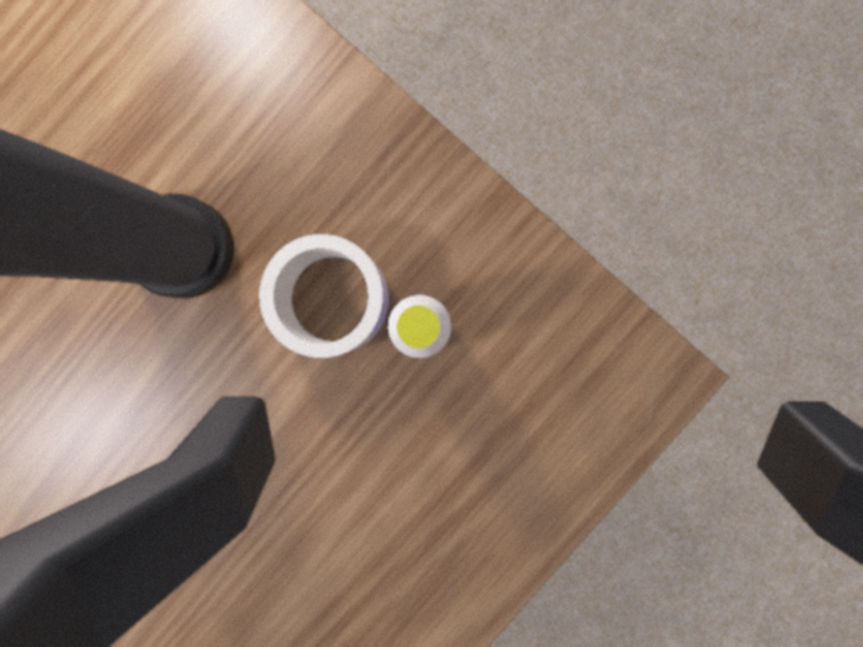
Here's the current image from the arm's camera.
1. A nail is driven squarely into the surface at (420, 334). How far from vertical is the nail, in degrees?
0 deg
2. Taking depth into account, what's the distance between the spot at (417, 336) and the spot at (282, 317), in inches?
5 in
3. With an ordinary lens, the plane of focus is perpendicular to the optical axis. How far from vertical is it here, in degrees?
89 deg
